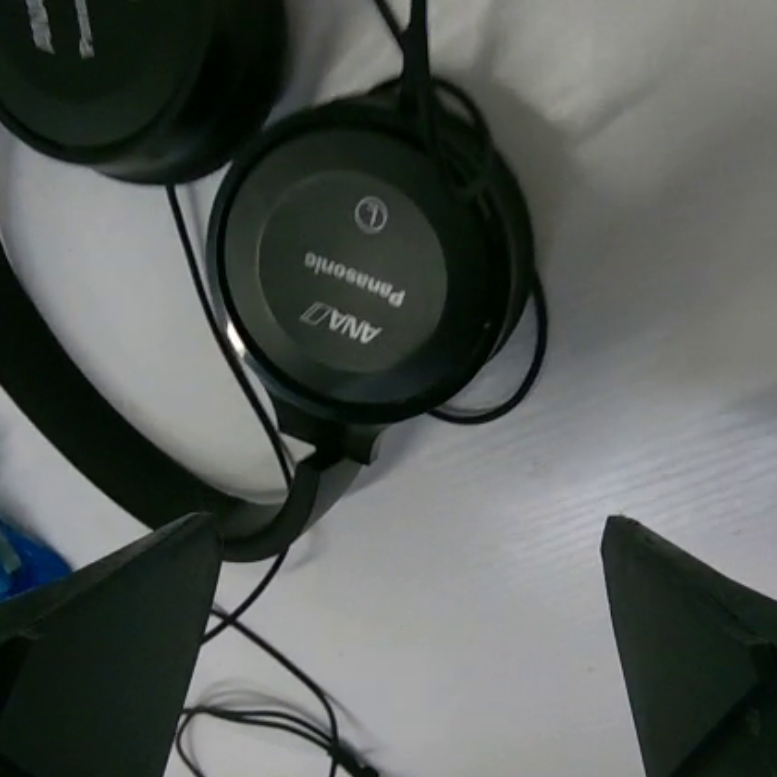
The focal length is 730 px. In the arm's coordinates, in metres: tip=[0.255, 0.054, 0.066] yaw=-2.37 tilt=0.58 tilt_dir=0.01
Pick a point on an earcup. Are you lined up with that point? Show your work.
Earcup: pixel (143, 91)
Spot straight below the gripper: (504, 423)
Offset right in the picture ≈ -0.068 m
Offset up in the picture ≈ 0.081 m
Picture right, in the arm's axes = (cos(yaw), sin(yaw)) = (cos(-2.37), sin(-2.37)) = (-0.717, -0.697)
Picture up, in the arm's axes = (-sin(yaw), cos(yaw)) = (0.697, -0.717)
Move = offset right × picture right + offset up × picture up = -0.068 × (-0.717, -0.697) + 0.081 × (0.697, -0.717) = (0.105, -0.011) m
Goal = tip + move = (0.255, 0.054) + (0.105, -0.011) = (0.360, 0.043) m
Length of the move = √(0.105² + (-0.011)²) = 0.106 m
Lined up (within 0.02 m)? 0.106 ≥ 0.02, so no
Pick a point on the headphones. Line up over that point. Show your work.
Headphones: pixel (372, 245)
Spot straight below the gripper: (504, 423)
Offset right in the picture ≈ -0.017 m
Offset up in the picture ≈ 0.053 m
Picture right, in the arm's axes = (cos(yaw), sin(yaw)) = (cos(-2.37), sin(-2.37)) = (-0.717, -0.697)
Picture up, in the arm's axes = (-sin(yaw), cos(yaw)) = (0.697, -0.717)
Move = offset right × picture right + offset up × picture up = -0.017 × (-0.717, -0.697) + 0.053 × (0.697, -0.717) = (0.049, -0.026) m
Goal = tip + move = (0.255, 0.054) + (0.049, -0.026) = (0.304, 0.028) m
Length of the move = √(0.049² + (-0.026)²) = 0.055 m
Already lined up (within 0.02 m)? 0.055 ≥ 0.02, so no
